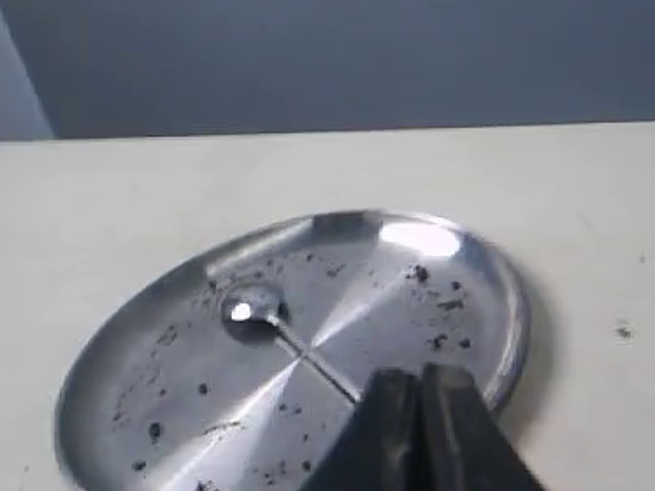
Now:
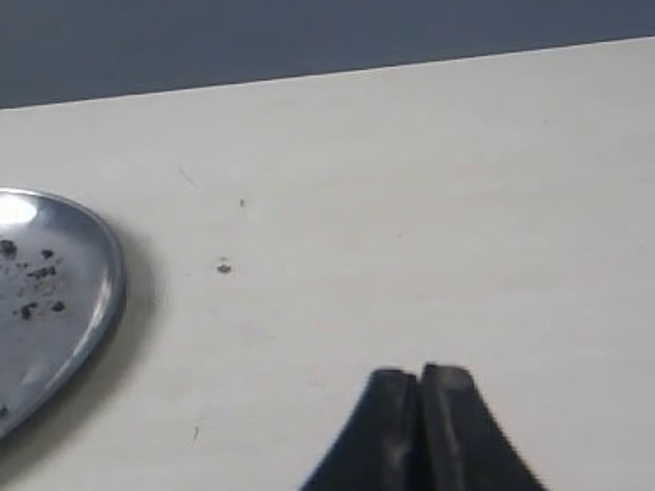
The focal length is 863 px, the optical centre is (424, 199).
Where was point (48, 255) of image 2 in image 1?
[456, 287]
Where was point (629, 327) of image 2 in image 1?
out of view
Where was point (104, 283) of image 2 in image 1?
[511, 327]
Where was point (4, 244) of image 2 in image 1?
[418, 270]
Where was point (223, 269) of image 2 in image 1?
[622, 332]
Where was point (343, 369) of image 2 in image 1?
out of view
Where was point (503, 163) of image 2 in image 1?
out of view
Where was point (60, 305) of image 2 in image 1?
[466, 342]
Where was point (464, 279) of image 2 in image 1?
out of view
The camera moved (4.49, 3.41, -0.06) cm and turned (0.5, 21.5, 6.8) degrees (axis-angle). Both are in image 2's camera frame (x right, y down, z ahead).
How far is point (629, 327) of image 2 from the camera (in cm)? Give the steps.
Same point in image 1: out of view, so can't triangulate
Estimated depth ~ 38.4 cm
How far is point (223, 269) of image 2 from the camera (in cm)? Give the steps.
Same point in image 1: (622, 332)
Lens distortion: small
Without the rotation = (622, 332) rotated by (-0.5, -21.5, -6.8) degrees = (309, 333)
Shift in x = 309 - 223 = 86 px
Pixels from centre = 309 - 424 = -115 px
Depth = (focal length * move right - pixels from centre * move ahead) / shift = (863 * 4.49 - (-115) * (-0.06)) / 86 = (3874.87 - 6.9) / 86 = 3867.97 / 86 = 45.0 cm
